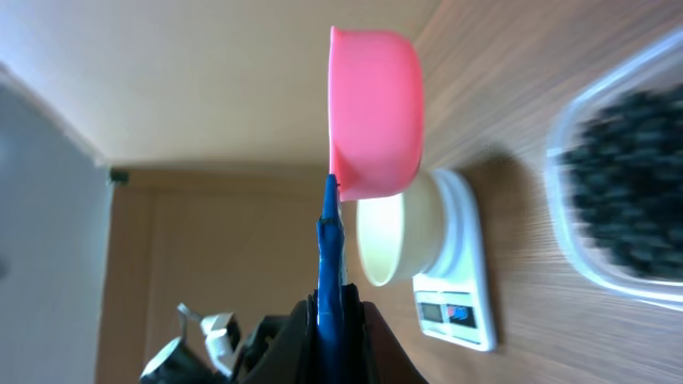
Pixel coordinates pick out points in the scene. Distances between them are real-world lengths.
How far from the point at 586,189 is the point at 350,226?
0.82 metres

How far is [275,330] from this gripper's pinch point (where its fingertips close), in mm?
456

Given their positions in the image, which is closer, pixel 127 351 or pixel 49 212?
pixel 127 351

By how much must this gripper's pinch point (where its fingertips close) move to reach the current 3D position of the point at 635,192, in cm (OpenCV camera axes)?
(14.9, -3.4, 7.6)

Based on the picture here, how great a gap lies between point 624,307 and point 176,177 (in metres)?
1.21

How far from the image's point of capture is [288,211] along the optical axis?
1220mm

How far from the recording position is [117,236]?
3.683ft

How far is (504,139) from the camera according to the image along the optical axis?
367mm

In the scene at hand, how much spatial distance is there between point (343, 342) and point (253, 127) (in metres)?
0.92

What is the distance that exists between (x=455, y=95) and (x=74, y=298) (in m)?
2.62

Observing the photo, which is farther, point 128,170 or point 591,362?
point 128,170

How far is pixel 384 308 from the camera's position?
2.345 feet

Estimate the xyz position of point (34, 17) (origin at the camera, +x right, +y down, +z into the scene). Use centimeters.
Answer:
(-47.7, -27.3, 54.0)

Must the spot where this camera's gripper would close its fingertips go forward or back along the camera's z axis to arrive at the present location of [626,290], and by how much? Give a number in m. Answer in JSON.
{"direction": "forward", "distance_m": 0.073}

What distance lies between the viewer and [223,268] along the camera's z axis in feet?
3.76

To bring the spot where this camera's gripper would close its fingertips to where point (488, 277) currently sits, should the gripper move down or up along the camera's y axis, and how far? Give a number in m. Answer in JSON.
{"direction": "down", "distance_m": 0.062}

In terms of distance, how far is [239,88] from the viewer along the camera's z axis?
0.75 meters

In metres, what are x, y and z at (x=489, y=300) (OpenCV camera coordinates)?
(0.168, 0.121, 0.381)

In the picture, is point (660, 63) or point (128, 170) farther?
point (128, 170)

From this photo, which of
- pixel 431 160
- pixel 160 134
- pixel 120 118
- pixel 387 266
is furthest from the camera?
pixel 160 134

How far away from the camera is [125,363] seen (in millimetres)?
1058

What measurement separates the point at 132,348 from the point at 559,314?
3.931 feet

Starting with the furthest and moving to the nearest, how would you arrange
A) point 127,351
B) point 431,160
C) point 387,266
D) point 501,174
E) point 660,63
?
point 127,351 > point 431,160 > point 387,266 > point 501,174 > point 660,63

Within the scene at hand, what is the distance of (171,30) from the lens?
0.57 m

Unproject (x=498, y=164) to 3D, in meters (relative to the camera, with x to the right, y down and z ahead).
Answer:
(0.174, -0.029, 0.374)

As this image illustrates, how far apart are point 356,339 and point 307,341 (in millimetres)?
13

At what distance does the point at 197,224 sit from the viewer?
45.81 inches
